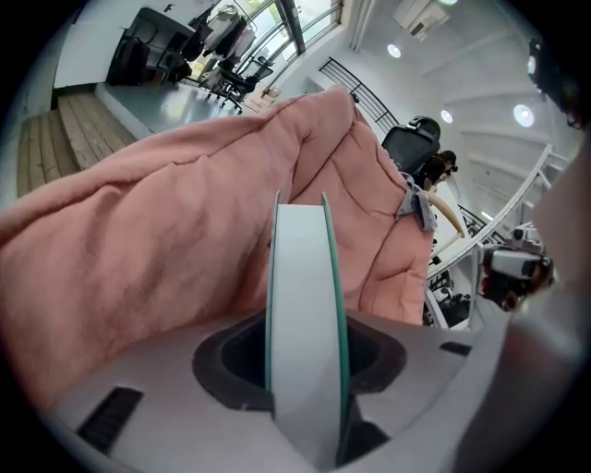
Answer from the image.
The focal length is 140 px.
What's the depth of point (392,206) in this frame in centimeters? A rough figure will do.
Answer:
44 cm
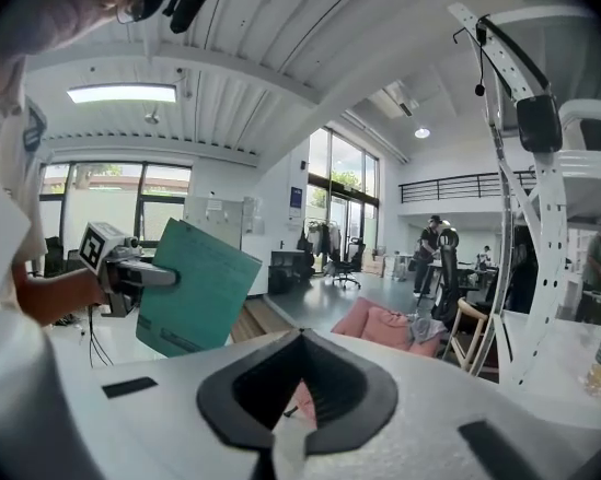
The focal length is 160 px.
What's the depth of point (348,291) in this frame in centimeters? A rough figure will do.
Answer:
333 cm
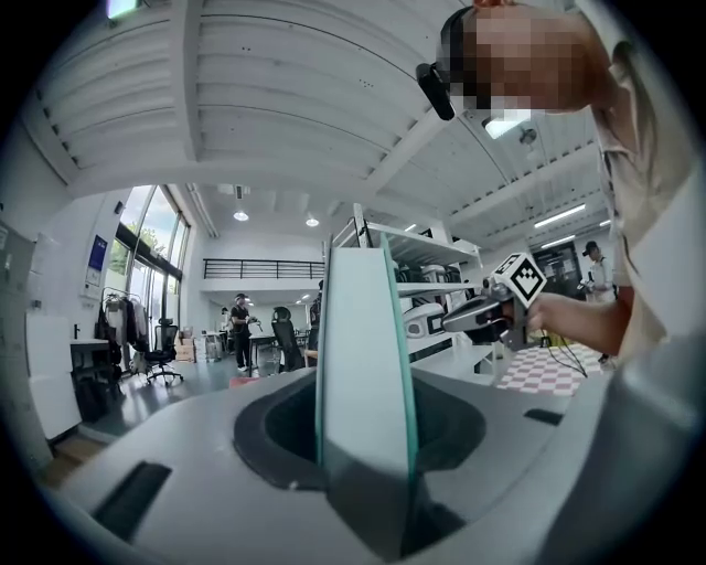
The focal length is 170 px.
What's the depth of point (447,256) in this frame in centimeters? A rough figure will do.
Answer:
188 cm
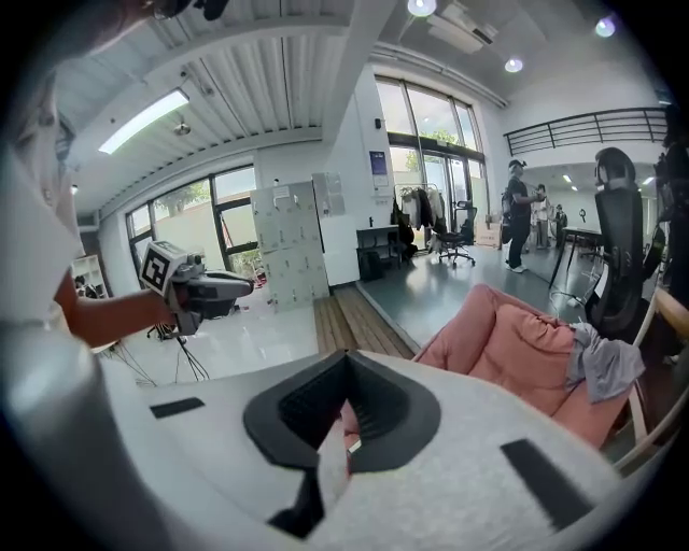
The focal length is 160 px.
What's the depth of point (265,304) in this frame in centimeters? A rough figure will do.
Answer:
246 cm
